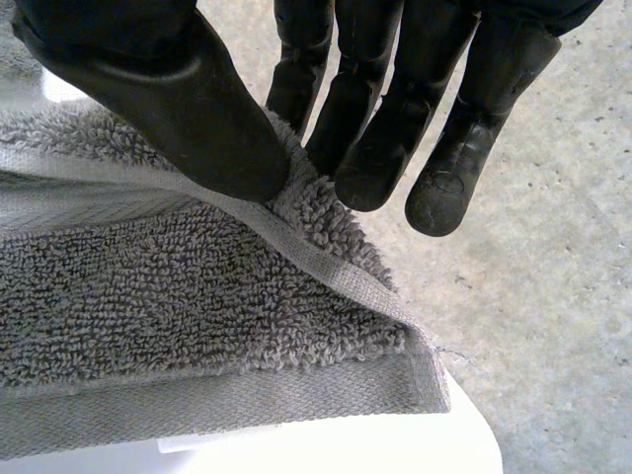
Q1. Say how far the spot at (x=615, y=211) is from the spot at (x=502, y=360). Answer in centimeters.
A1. 25.7 cm

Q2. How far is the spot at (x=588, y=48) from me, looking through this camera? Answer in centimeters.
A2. 46.8 cm

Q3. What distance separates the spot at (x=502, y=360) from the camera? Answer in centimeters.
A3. 57.9 cm

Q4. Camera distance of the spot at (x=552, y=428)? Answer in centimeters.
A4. 56.8 cm

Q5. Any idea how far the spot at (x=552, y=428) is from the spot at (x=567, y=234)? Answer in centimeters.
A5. 29.1 cm

